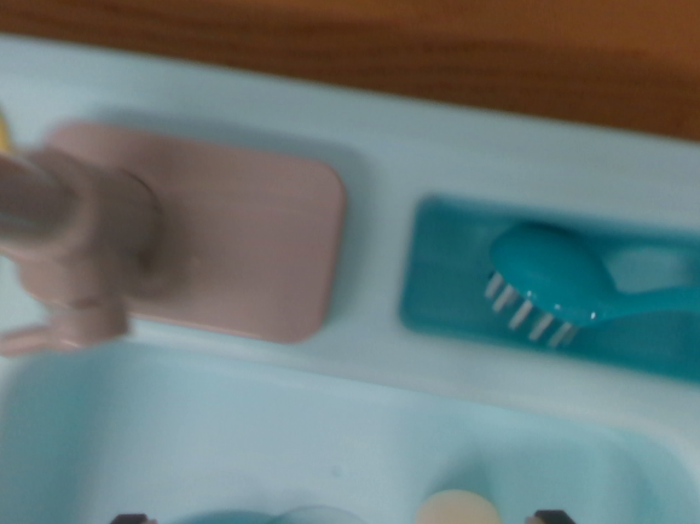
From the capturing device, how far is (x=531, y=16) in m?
0.304

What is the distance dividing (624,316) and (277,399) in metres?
0.123

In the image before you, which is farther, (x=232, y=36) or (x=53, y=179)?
(x=232, y=36)

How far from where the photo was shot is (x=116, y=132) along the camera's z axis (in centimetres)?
19.3

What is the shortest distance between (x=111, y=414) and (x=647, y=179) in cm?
19.5

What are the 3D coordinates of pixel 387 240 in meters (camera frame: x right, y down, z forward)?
(0.010, -0.006, 0.205)

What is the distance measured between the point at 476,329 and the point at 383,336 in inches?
1.45

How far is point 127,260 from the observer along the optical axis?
0.578ft

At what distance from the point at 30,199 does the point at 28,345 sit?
4.1cm

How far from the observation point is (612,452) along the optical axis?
259 mm

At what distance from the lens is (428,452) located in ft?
0.874

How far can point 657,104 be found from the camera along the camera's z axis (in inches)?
11.84

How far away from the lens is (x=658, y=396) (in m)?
0.201

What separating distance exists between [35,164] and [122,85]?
7.2 cm

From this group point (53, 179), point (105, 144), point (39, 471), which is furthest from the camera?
point (39, 471)

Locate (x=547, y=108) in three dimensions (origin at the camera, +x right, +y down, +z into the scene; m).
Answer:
(0.080, -0.062, 0.303)

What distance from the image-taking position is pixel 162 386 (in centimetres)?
27.1

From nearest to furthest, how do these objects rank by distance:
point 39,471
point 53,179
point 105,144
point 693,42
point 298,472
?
1. point 53,179
2. point 105,144
3. point 39,471
4. point 298,472
5. point 693,42

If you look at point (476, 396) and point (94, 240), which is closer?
point (94, 240)

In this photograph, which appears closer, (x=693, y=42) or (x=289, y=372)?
(x=289, y=372)

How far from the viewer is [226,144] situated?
0.193 m

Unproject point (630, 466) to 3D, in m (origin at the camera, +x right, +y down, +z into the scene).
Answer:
(0.095, 0.070, 0.252)

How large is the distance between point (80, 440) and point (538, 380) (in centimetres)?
16.0
